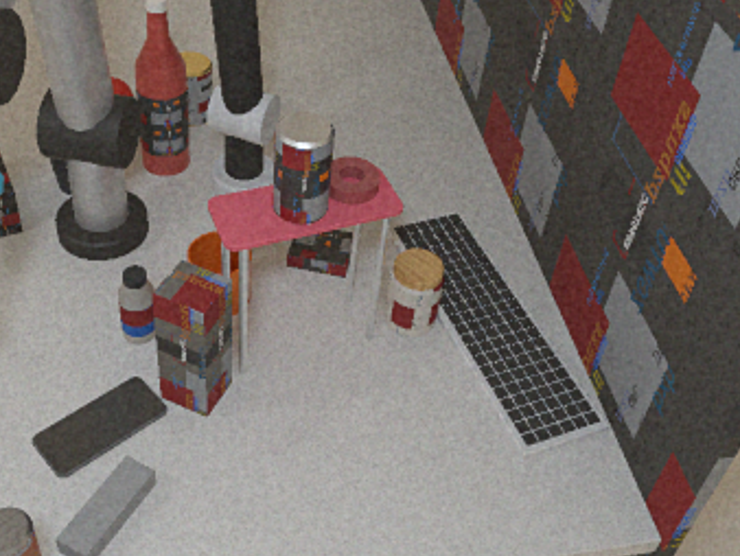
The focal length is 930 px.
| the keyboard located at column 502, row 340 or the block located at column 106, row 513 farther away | The keyboard. |
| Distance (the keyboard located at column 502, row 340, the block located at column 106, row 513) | 0.56 metres. |
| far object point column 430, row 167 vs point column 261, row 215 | Point column 430, row 167. |
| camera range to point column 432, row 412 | 1.22 metres. |
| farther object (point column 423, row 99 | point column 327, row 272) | Point column 423, row 99. |
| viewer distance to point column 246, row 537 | 1.08 metres. |
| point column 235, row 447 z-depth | 1.16 metres. |
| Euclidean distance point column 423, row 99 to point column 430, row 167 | 0.20 metres. |
